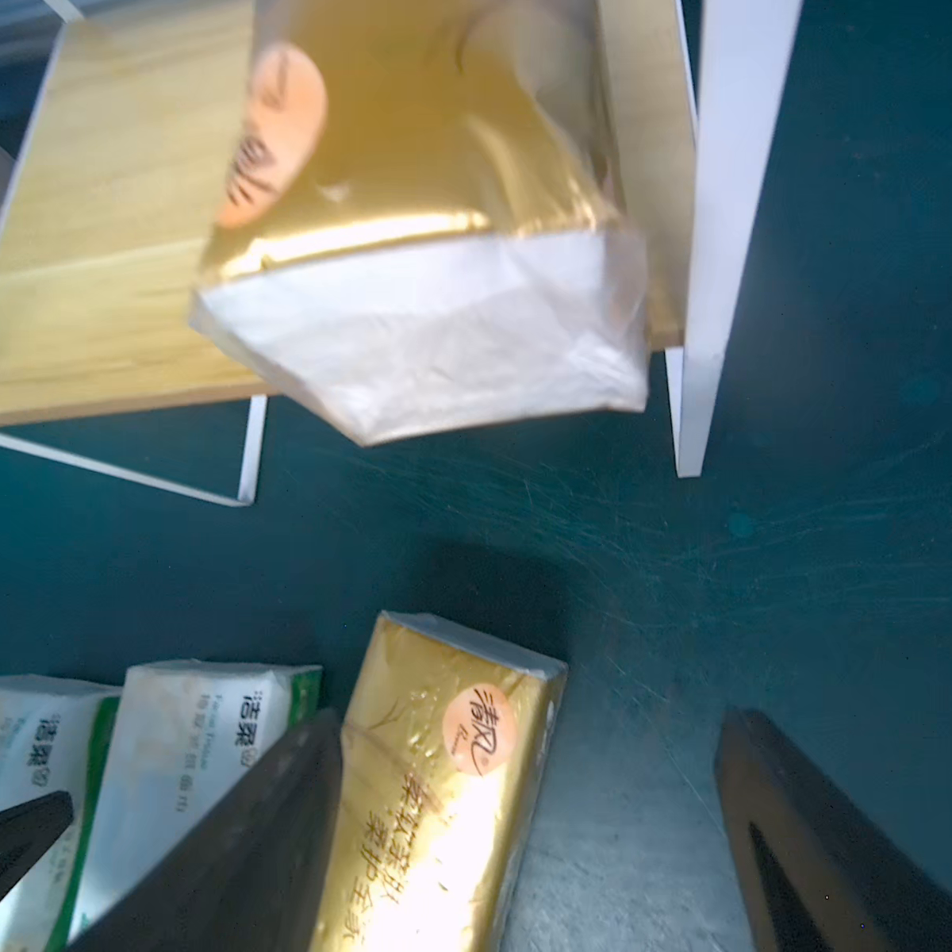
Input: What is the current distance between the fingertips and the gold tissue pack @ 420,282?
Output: About 0.080 metres.
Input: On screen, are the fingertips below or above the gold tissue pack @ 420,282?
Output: Below.
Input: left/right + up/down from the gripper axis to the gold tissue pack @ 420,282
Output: 0.017 metres to the left, 0.072 metres up.
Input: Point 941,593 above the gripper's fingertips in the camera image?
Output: Yes.
